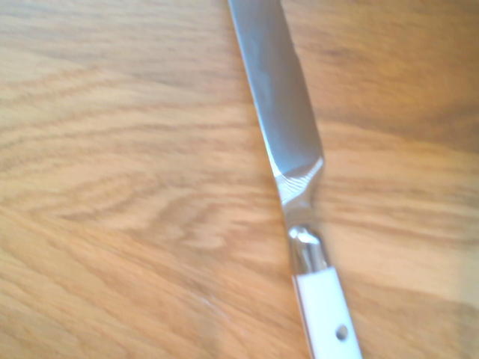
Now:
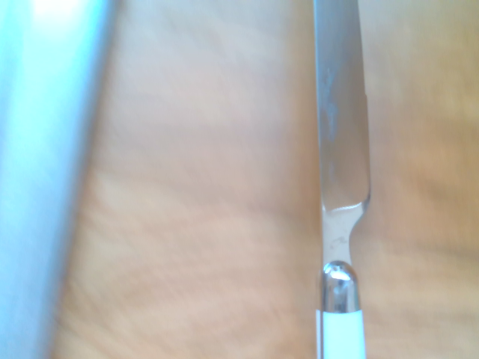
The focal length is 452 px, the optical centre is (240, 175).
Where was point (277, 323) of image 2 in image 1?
[165, 191]
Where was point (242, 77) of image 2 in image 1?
out of view
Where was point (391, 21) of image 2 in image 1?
out of view
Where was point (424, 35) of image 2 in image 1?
out of view
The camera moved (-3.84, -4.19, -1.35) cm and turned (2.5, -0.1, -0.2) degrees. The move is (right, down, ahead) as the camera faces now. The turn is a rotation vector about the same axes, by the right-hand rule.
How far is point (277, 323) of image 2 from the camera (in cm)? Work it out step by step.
Match in image 1: (165, 191)
Lens distortion: small
Corrected for the turn = (165, 191) rotated by (-2.5, 0.1, 0.2) degrees = (166, 211)
Shift in y = 211 - 323 = -112 px
Pixels from centre = 211 - 175 = 36 px
Depth = (focal length * move down - pixels from centre * move ahead) / shift = (452 * (-4.19) - 36 * (-1.35)) / (-112) = (-1893.88 - (-48.6)) / (-112) = -1845.28 / (-112) = 16.5 cm
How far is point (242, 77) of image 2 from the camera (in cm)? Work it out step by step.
Match in image 1: out of view, so can't triangulate
Depth by eye ~ 17.1 cm
